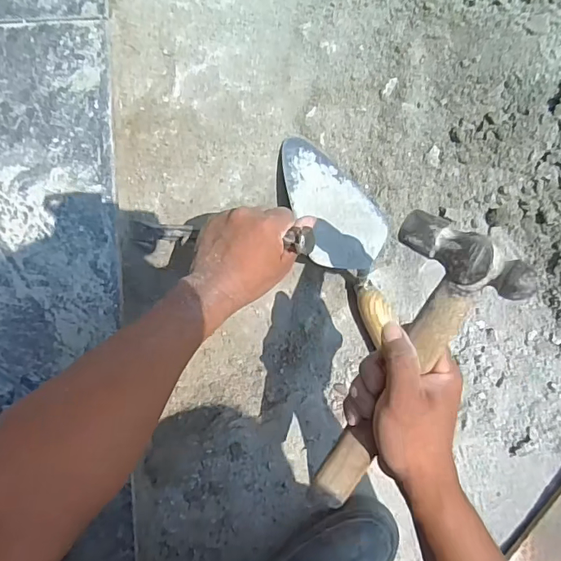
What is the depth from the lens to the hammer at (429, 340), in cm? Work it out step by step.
Edge pixels: (525, 261), (311, 498)
Actual size across the view ~ 25.2 cm
Apparent size = sqrt((525 - 311)**2 + (498 - 261)**2) = 319 px
Focal length ~ 460 px
Distance = focal length * actual size / apparent size = 460 * 25.2 / 319 = 36.3 cm
